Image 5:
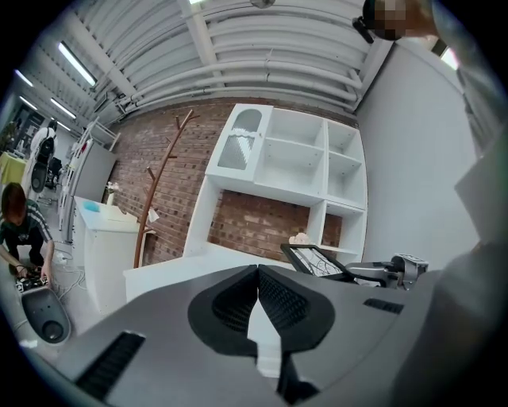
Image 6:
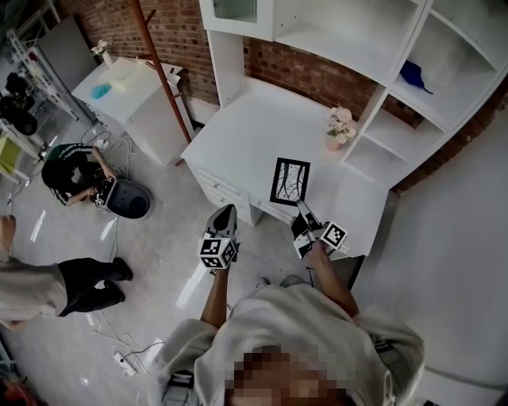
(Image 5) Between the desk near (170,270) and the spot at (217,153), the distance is 699 millimeters.
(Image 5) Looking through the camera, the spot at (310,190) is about 835 millimeters away.
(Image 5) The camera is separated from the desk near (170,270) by 433 millimeters.
